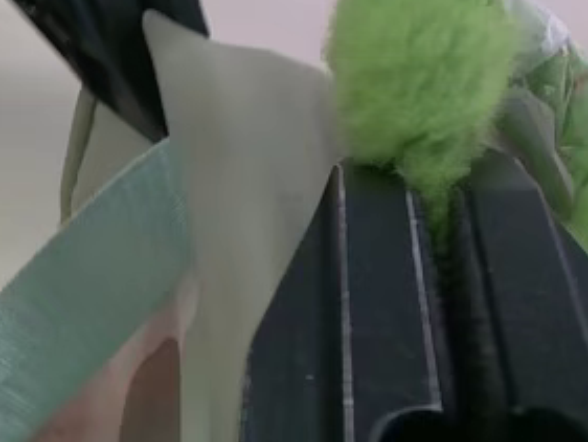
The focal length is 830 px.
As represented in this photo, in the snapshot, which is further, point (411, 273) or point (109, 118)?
point (109, 118)

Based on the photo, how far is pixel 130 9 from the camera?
0.482ft

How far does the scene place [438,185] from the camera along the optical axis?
0.079 metres

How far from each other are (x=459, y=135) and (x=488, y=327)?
0.074ft

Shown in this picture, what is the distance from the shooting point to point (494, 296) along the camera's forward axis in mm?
66

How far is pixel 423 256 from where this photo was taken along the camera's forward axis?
0.230 feet

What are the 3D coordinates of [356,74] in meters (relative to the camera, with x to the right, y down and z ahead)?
(0.006, -0.015, 0.082)

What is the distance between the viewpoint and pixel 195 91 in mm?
121

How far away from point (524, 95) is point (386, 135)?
0.090ft

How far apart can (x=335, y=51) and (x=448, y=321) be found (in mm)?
31

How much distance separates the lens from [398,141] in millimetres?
80

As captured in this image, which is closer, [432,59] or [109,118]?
[432,59]

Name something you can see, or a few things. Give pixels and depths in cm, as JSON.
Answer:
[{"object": "green plush keychain", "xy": [434, 70], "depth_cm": 7.9}]

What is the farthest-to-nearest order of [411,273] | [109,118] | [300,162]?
[109,118] > [300,162] > [411,273]

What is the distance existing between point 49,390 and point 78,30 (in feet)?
0.203

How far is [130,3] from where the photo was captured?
0.147 meters

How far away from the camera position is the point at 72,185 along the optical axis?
0.577 feet

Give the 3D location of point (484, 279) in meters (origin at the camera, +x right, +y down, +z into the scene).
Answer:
(0.015, 0.005, 0.067)
